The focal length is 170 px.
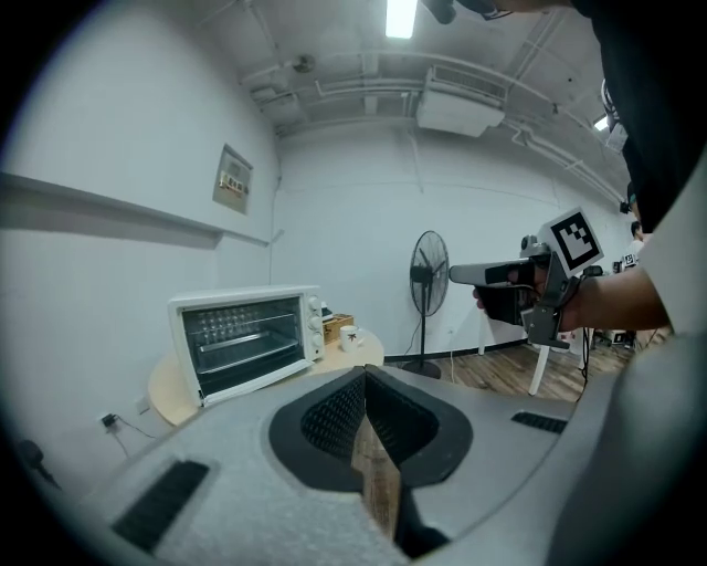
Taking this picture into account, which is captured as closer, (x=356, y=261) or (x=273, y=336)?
(x=273, y=336)

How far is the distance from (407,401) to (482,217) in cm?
237.7

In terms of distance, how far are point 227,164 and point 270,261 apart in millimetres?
1155

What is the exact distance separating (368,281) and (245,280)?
1.292 meters

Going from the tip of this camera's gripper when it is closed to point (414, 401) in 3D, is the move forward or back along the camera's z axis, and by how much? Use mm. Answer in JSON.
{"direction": "back", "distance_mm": 46}

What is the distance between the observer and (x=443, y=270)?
1.616 meters

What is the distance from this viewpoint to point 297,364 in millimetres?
493

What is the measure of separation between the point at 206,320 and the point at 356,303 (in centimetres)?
152.6

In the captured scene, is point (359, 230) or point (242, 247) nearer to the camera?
point (242, 247)

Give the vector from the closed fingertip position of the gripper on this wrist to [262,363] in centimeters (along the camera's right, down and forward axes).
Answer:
(-30.1, 19.1, 33.4)

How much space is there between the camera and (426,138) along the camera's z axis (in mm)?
1671

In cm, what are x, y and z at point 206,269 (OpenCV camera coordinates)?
(-125.0, -11.7, 109.5)

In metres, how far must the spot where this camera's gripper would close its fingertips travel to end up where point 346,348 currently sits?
0.578

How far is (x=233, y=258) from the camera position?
1.326 m

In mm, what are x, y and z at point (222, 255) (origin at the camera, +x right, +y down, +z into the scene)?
(-1163, -236, 1198)

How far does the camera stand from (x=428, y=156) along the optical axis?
169.7 centimetres

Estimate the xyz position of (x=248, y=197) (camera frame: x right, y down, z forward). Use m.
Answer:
(-1.121, -0.878, 1.415)

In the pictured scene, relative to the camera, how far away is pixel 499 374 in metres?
1.330

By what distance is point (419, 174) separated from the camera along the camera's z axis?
1.725m

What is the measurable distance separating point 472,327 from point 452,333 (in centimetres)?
28.0

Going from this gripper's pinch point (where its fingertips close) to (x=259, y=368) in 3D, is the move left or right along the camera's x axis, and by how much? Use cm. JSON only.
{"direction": "left", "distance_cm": 30.6}

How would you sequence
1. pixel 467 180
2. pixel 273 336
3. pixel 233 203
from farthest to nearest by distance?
pixel 467 180, pixel 233 203, pixel 273 336

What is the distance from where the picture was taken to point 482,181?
1.660 m

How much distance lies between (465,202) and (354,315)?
75.21 inches

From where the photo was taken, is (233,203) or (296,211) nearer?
(233,203)

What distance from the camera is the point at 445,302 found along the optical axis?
1814 millimetres

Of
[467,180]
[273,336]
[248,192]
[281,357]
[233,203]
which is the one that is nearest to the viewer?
[281,357]
